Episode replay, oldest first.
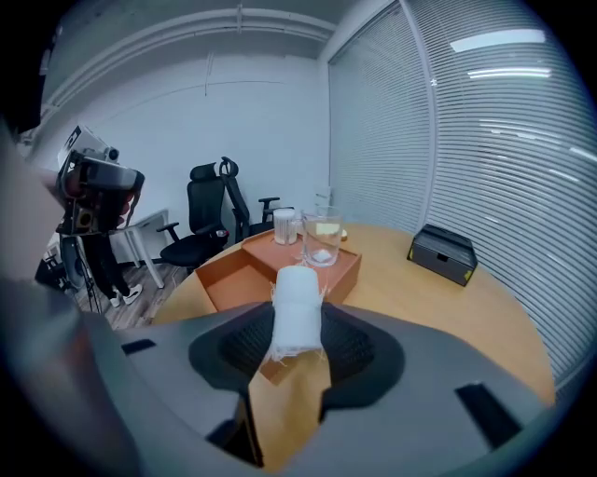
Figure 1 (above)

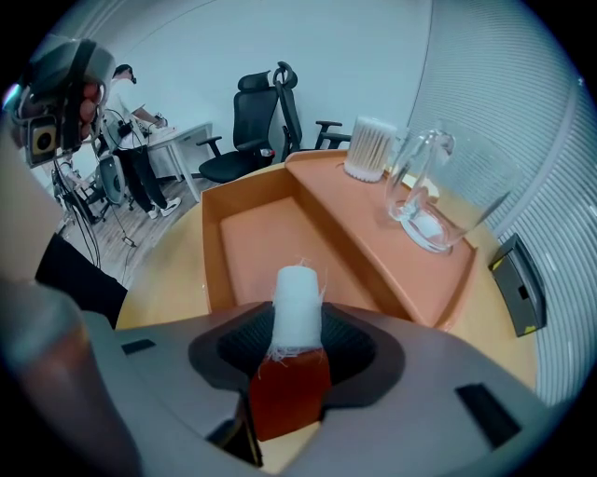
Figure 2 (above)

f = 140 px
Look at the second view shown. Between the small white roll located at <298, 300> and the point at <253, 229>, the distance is 13 cm.
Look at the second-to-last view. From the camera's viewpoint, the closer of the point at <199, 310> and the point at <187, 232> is the point at <199, 310>.
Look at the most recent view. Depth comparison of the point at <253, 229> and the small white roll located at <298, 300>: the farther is the point at <253, 229>.
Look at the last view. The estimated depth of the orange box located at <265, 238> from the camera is 18 cm.
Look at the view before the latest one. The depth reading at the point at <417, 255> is 35 cm.
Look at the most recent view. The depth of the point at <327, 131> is 121 cm.
